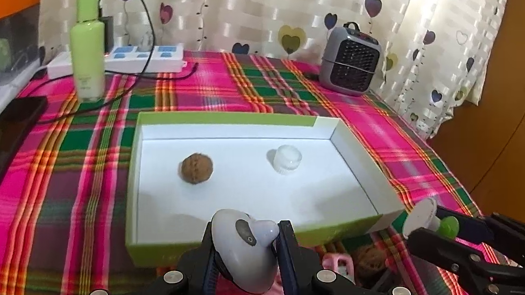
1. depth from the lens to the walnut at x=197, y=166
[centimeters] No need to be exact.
21 cm
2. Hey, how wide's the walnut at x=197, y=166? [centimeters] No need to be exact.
3 cm
